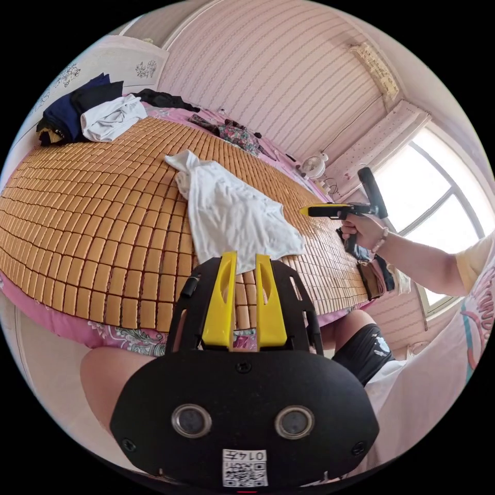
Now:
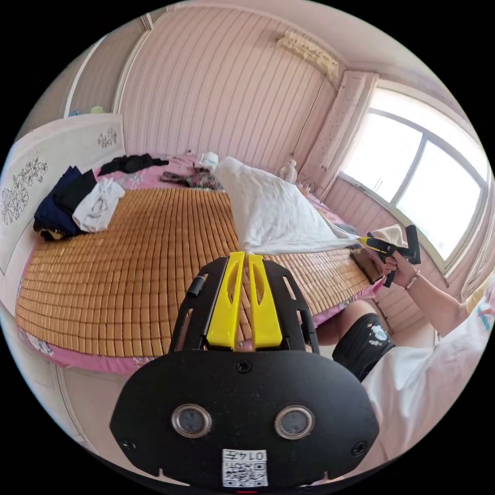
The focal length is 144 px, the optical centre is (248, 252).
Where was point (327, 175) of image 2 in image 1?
[349, 183]
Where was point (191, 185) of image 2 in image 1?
[221, 134]
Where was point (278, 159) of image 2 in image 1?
[307, 149]
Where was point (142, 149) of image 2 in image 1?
[175, 91]
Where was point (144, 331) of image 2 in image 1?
[116, 278]
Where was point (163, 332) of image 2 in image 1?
[146, 288]
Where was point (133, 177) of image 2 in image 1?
[159, 110]
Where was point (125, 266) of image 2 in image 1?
[118, 183]
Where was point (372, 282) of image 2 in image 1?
[370, 298]
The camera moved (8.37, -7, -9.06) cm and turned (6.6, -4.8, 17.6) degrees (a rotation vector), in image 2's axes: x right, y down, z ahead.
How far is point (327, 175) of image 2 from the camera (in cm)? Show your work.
Match in image 1: (349, 183)
Lens distortion: too large to triangulate
Estimated depth ≈ 161.7 cm
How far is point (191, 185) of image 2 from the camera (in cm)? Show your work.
Match in image 1: (221, 134)
Lens distortion: too large to triangulate
Estimated depth ≈ 74.2 cm
